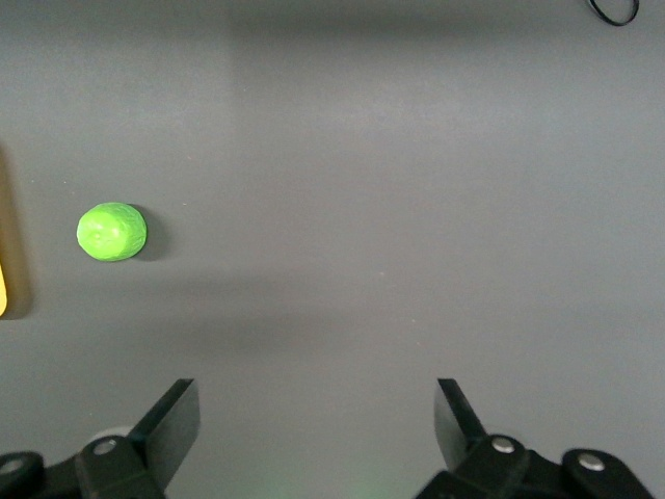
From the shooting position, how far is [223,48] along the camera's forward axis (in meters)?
0.514

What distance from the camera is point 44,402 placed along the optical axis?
614 millimetres

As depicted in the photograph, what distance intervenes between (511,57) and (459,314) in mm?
358

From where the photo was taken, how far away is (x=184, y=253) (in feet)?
1.868

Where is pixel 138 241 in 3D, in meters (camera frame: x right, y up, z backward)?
(-0.262, 0.013, -0.535)

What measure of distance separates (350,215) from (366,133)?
113 mm

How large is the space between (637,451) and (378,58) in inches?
28.96

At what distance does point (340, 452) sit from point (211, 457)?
0.679ft

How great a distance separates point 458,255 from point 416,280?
70 mm

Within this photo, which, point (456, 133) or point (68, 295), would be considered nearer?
point (456, 133)

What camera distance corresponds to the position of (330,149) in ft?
1.781

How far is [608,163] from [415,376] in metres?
0.411

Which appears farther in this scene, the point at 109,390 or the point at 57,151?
the point at 109,390

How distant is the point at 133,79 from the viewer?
52.0 cm

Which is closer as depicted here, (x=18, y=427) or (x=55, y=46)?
(x=55, y=46)

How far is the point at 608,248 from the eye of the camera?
1.898 ft

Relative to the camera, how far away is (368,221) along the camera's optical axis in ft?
1.851

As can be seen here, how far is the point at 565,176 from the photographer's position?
556 mm

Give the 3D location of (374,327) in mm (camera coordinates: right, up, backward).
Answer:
(59, -114, -598)

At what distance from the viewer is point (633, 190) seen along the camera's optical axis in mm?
561

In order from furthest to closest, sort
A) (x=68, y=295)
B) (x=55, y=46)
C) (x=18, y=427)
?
(x=18, y=427)
(x=68, y=295)
(x=55, y=46)

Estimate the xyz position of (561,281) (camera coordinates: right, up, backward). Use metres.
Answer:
(0.333, -0.044, -0.588)

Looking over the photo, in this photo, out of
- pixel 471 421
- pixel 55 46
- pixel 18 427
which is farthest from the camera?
pixel 18 427
